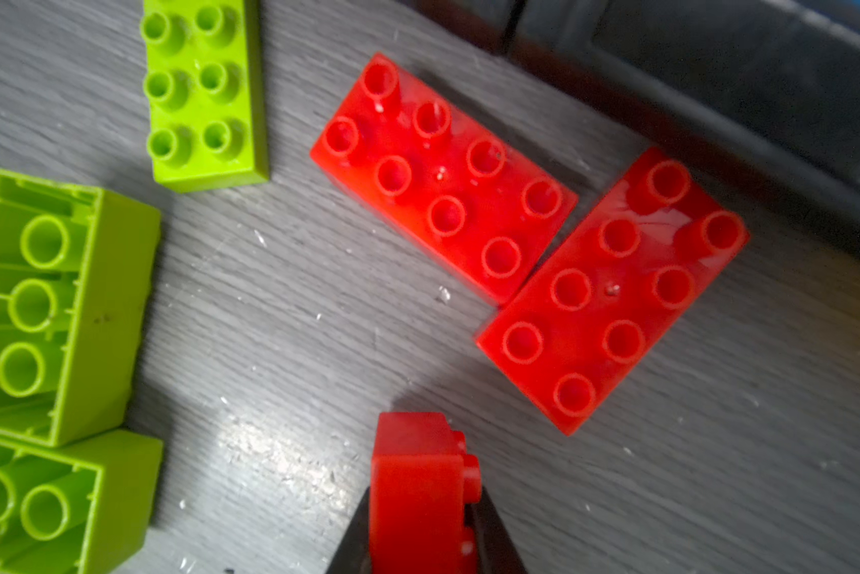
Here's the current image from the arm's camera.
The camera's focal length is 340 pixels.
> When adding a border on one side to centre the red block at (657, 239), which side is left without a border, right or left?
left
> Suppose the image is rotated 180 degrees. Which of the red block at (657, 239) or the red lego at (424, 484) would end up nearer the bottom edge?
the red block
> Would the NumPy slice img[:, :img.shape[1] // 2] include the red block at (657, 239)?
no
